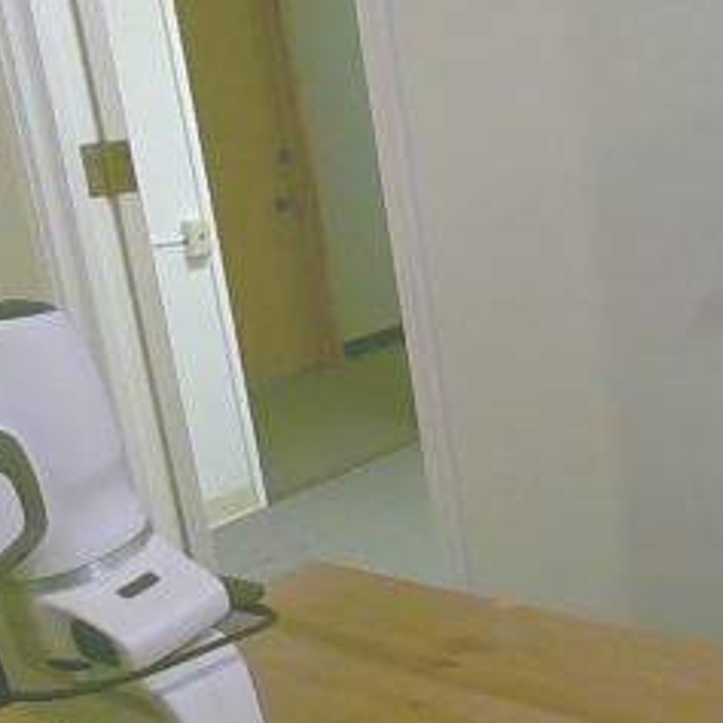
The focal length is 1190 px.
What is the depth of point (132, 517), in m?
0.615
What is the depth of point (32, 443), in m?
0.565
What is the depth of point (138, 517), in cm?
62.0
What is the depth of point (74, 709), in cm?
67.0
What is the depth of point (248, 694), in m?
0.606
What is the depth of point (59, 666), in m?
0.627
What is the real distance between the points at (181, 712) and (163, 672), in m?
0.021
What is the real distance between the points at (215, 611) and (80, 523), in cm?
8.0
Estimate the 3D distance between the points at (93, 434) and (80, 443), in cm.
0.8
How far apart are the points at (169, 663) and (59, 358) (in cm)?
15.8
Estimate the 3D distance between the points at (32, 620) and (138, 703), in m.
0.070
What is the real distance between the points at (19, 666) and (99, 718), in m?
0.077
